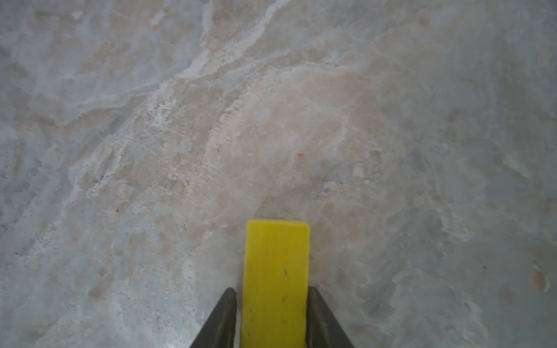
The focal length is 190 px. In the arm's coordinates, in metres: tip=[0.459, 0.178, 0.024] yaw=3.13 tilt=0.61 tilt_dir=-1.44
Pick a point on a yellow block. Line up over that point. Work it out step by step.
Yellow block: pixel (276, 256)
Going straight down, the gripper lands at: (271, 295)
Gap right in the image ≈ 0.003 m
Gap up in the image ≈ 0.019 m
Image right, in the arm's axes = (cos(yaw), sin(yaw)) = (cos(3.13), sin(3.13)) = (-1.000, 0.012)
Image up, in the arm's axes = (-sin(yaw), cos(yaw)) = (-0.012, -1.000)
Move = gap right * image right + gap up * image up = 0.003 * (-1.000, 0.012) + 0.019 * (-0.012, -1.000) = (-0.003, -0.019) m
New position = tip + move = (0.459, 0.178) + (-0.003, -0.019) = (0.456, 0.159) m
Distance to move = sqrt((-0.003)^2 + (-0.019)^2) = 0.019 m
Lined up already (within 0.02 m)? 0.019 < 0.02, so yes
